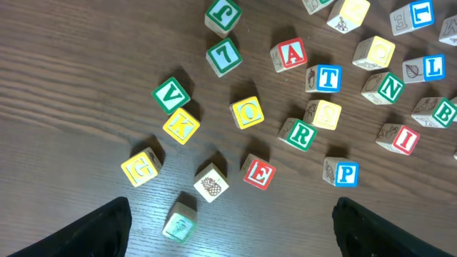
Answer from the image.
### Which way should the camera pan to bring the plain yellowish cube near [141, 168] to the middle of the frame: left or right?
Left

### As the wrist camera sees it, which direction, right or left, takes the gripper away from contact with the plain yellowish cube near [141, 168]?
Right

